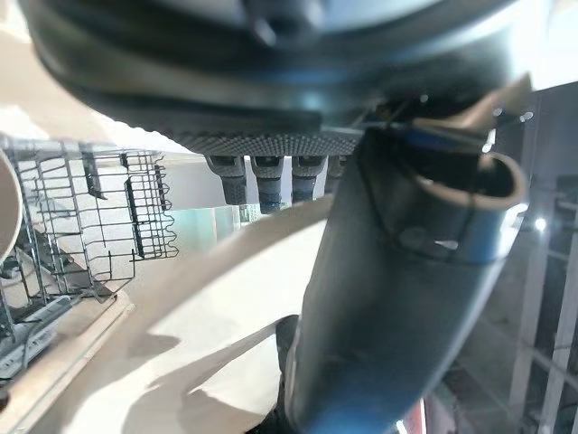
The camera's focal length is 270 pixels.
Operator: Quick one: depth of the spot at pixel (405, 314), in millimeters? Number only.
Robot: 59
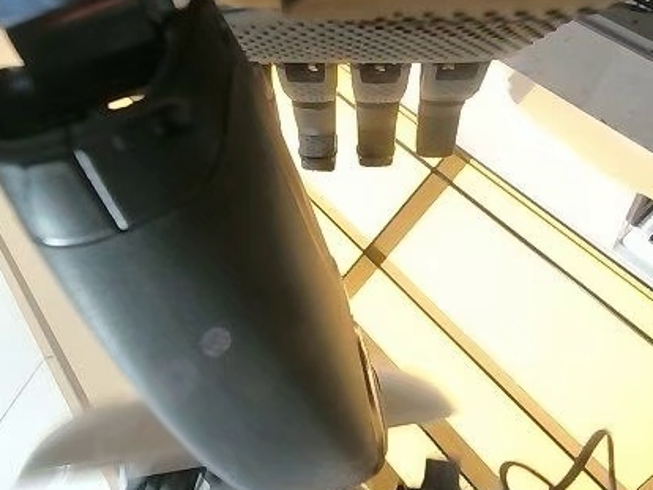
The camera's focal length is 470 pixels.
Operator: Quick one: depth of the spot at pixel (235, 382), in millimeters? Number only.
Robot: 69
